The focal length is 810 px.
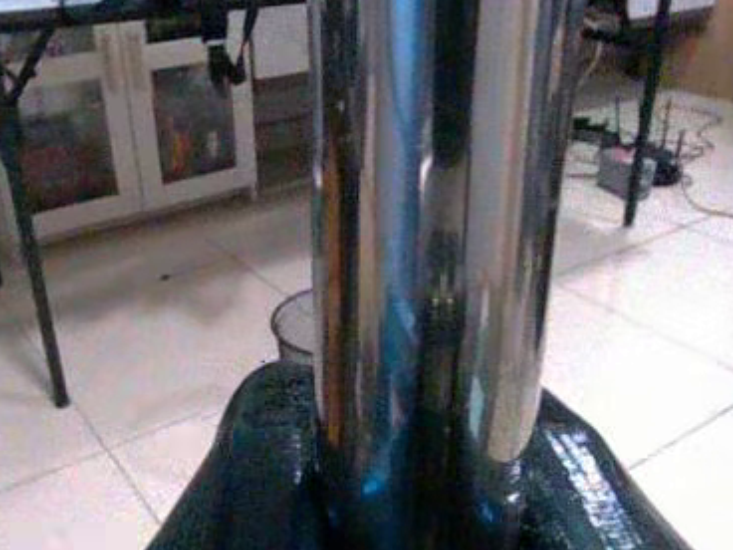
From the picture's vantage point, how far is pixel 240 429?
0.243ft

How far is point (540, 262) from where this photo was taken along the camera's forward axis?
0.06 m

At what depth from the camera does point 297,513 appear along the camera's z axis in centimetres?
6.5

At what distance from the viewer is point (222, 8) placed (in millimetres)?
1235

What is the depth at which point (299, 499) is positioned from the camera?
6.6cm

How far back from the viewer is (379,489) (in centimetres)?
6.2

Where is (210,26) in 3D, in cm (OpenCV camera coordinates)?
(-23.7, -37.1, 123.2)

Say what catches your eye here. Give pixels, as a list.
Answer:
- chrome pole (441,150)

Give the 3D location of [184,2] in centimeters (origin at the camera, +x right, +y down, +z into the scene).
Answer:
(-27.4, -40.5, 122.6)

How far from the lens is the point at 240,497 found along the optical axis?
6.5 cm

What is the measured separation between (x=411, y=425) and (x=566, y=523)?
1.6cm

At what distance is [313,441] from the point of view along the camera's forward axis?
0.07 meters
